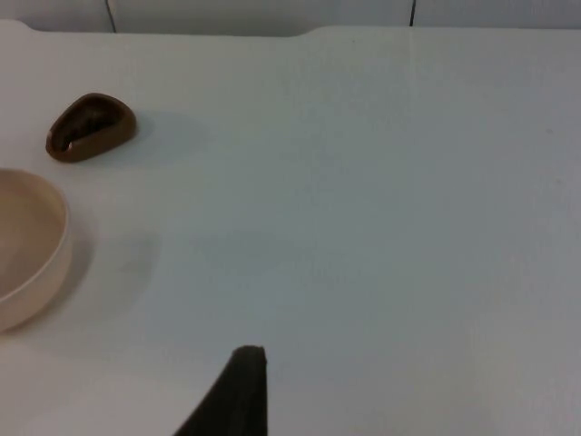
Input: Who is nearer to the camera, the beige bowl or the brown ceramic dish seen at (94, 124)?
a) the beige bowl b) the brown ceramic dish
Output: a)
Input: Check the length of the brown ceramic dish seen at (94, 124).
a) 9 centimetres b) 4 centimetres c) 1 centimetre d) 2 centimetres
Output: a)
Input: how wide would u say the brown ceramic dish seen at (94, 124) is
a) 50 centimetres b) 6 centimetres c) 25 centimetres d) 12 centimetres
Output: b)
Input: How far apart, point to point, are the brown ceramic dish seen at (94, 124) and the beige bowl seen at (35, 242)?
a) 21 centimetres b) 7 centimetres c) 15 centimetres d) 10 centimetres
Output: c)
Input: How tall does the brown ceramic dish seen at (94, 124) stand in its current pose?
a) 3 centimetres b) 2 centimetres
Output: a)
